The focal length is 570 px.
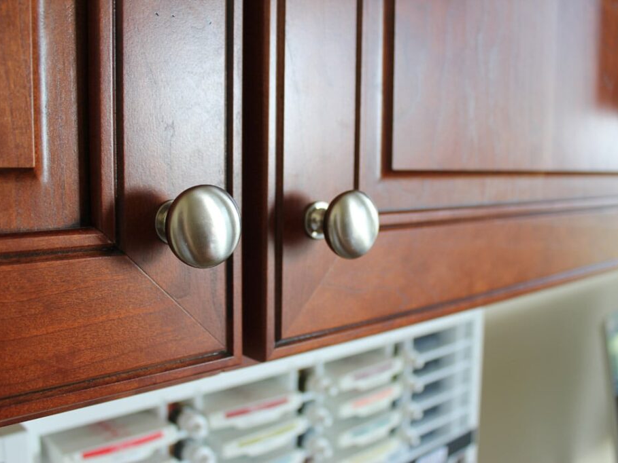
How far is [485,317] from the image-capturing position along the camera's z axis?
42.1 inches

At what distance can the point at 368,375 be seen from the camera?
638mm

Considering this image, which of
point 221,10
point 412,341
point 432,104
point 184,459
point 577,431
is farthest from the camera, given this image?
point 577,431

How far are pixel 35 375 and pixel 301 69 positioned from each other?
207 mm

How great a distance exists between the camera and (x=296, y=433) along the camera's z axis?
0.57 metres

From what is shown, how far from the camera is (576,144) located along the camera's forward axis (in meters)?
0.57

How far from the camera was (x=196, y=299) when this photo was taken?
0.95 ft

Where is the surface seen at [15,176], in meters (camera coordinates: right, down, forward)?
(-0.12, -0.02, 0.23)

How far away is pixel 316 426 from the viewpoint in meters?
0.60

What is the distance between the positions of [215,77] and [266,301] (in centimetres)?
12

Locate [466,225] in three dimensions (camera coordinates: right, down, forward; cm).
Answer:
(13, -1, 45)

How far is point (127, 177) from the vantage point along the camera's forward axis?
262 millimetres

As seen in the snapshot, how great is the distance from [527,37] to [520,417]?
0.88 m

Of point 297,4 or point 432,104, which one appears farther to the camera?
point 432,104

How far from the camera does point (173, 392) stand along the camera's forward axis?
47cm

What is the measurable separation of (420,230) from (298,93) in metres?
0.15

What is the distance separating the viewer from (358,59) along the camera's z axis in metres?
0.36

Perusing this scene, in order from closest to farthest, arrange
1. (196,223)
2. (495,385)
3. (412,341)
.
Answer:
1. (196,223)
2. (412,341)
3. (495,385)

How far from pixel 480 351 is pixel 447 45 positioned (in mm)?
517

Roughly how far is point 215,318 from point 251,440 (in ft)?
0.89

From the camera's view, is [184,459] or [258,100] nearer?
[258,100]

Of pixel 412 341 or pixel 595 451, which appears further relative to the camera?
pixel 595 451

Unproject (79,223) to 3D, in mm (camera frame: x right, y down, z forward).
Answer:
(-102, -4, 254)
